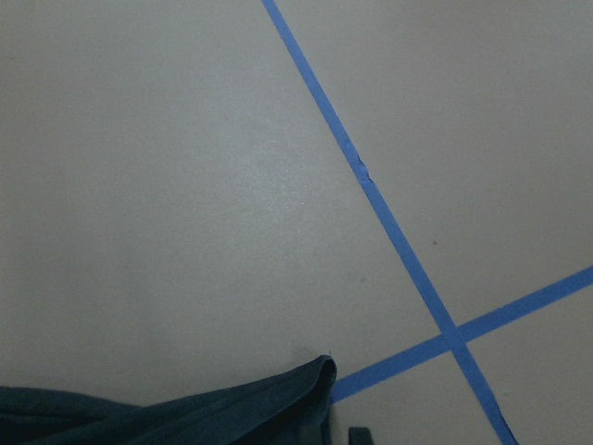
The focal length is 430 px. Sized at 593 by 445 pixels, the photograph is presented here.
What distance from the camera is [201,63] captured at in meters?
0.342

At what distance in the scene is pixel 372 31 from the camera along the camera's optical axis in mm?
362

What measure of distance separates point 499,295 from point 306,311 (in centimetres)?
12.0

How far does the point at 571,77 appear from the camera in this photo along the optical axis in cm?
34.5

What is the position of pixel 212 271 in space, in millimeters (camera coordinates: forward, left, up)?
(266, 53, -31)

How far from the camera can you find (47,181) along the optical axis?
29.1 cm

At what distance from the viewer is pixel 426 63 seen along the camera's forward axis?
34.7cm

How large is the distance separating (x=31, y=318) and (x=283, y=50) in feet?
0.865

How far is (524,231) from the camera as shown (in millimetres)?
283

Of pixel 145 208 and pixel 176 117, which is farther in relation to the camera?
pixel 176 117

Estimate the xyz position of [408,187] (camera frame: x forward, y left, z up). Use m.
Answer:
(0.295, -0.076, 0.023)

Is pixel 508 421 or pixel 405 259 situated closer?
pixel 508 421

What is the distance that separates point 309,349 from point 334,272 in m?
0.049

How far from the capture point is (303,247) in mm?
274

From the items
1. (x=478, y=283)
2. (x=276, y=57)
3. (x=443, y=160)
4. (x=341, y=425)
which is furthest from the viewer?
(x=276, y=57)

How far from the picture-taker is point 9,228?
0.275 m

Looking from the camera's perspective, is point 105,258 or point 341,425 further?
point 105,258

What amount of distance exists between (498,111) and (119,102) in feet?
0.946

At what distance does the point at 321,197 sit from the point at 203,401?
5.68 inches

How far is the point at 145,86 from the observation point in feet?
1.084

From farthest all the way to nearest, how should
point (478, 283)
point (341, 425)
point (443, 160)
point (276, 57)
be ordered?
1. point (276, 57)
2. point (443, 160)
3. point (478, 283)
4. point (341, 425)

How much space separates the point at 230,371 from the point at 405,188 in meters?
0.164

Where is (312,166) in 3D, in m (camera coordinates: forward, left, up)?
(0.301, -0.011, 0.038)
